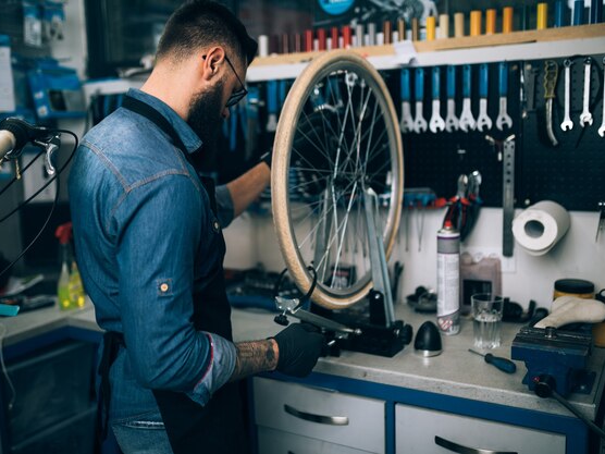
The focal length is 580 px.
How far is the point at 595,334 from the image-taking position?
1727 mm

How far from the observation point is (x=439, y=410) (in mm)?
1488

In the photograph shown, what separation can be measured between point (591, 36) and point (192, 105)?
4.30 ft

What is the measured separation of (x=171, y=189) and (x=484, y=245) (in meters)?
1.35

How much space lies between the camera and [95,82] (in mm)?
2837

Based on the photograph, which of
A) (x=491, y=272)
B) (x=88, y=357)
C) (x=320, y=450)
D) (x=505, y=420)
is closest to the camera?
(x=505, y=420)

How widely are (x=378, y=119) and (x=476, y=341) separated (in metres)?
0.81

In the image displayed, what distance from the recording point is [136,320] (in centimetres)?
105

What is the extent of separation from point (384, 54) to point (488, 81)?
0.39 meters

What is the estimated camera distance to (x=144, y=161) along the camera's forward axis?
1.11 metres

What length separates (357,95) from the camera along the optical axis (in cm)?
206

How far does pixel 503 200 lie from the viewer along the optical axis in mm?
2007

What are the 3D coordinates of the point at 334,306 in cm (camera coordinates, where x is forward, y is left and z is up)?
(163, -9, -22)

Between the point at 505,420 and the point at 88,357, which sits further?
the point at 88,357

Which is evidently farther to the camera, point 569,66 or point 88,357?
point 88,357

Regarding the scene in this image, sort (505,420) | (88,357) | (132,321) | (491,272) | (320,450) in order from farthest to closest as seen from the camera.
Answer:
(88,357) > (491,272) > (320,450) > (505,420) > (132,321)

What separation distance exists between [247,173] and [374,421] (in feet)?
2.88

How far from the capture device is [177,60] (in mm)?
1258

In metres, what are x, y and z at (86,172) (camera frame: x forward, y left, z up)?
(1.15, 0.43, 0.11)

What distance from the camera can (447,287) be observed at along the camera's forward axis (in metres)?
1.82

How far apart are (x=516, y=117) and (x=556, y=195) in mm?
294

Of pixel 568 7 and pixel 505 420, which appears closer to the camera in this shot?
pixel 505 420

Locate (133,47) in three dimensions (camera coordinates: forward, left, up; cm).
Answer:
(299, 88, 93)
